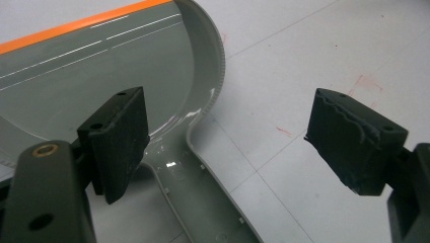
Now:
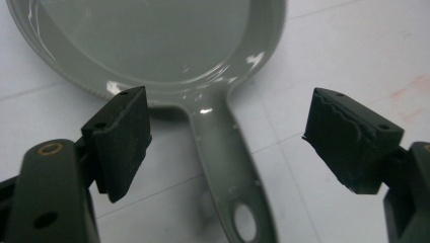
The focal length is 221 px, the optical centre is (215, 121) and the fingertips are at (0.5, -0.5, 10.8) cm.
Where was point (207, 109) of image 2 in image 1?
[171, 162]
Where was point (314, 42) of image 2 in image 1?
[260, 69]
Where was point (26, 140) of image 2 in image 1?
out of view
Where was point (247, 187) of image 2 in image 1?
[234, 228]
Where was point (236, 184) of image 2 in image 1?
[223, 229]
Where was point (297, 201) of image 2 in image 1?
[295, 229]
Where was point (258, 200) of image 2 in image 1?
[248, 240]
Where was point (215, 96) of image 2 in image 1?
[176, 143]
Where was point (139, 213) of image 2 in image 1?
out of view
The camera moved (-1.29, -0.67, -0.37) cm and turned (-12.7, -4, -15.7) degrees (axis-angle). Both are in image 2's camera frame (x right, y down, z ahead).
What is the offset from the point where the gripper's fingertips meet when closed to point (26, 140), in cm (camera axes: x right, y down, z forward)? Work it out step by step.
Same point in image 1: out of view, so can't triangulate
Estimated depth ≈ 13.7 cm
Right of the camera = (x - centre x) × depth / focal length = (26 - 215) × 13.7 / 221 = -11.7 cm
Down from the camera = (y - centre y) × depth / focal length = (140 - 121) × 13.7 / 221 = 1.2 cm
Offset = (right, down, depth) - fingertips = (-11.7, 1.2, 13.7) - (0.5, -0.5, 10.8) = (-12.2, 1.7, 2.9) cm
Between the fingers? no
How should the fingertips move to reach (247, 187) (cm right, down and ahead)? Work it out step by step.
Same point in image 1: (234, 228)
Lens distortion: small
Corrected for the turn = (234, 228) rotated by (12.7, 4, 15.7) degrees = (226, 176)
Parallax in x = 226 - 247 = -21 px
Pixels from centre = 226 - 215 = 11 px
Depth = (focal length × move right - pixels from centre × move ahead) / parallax = (221 × (-1.29) - 11 × (-0.37)) / (-21) = (-285.09 - (-4.07)) / (-21) = -281.02 / (-21) = 13.4 cm
Right of the camera = (x - centre x) × depth / focal length = (247 - 215) × 13.4 / 221 = 1.9 cm
Down from the camera = (y - centre y) × depth / focal length = (187 - 121) × 13.4 / 221 = 4.0 cm
Offset = (right, down, depth) - fingertips = (1.9, 4.0, 13.4) - (0.5, -0.5, 10.8) = (1.4, 4.5, 2.6) cm
Between the fingers? no
